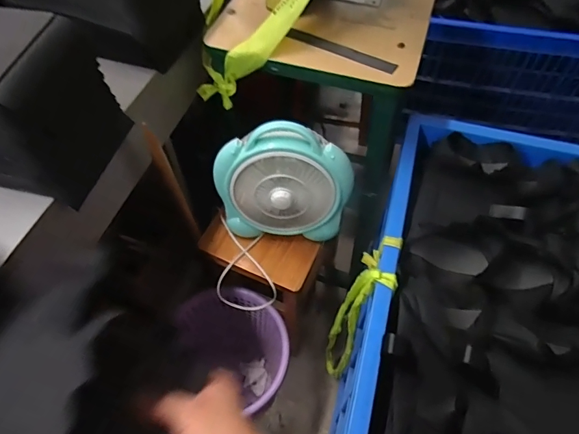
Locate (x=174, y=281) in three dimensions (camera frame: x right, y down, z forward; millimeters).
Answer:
(-248, 140, 887)

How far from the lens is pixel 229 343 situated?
107.7cm

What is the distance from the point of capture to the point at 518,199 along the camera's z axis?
716 millimetres

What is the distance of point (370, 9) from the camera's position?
28.35 inches

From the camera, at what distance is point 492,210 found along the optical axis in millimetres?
658

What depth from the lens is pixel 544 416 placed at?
540 millimetres

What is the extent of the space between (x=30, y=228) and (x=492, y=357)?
2.048ft

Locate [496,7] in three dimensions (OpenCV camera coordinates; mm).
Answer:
(608, -615, 1203)

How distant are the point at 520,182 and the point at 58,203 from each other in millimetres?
700

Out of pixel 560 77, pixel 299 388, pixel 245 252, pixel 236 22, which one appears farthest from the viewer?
pixel 560 77

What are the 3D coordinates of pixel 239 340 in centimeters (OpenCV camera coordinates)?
(-13.2, 32.8, 108.8)

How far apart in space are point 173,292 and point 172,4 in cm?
56.6

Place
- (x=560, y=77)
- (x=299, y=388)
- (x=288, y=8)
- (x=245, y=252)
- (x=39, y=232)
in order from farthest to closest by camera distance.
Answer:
1. (x=560, y=77)
2. (x=299, y=388)
3. (x=245, y=252)
4. (x=288, y=8)
5. (x=39, y=232)

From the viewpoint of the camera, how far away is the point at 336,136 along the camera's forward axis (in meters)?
1.549

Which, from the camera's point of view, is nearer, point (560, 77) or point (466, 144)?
point (466, 144)

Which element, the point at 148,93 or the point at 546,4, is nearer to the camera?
the point at 148,93

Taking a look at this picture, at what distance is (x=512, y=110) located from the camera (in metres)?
1.353

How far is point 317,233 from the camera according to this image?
2.599 ft

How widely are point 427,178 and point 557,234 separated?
0.733 feet

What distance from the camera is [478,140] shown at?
75.8cm

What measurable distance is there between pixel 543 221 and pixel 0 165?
0.805 m

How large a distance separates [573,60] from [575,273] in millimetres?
836

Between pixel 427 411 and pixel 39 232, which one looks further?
pixel 427 411
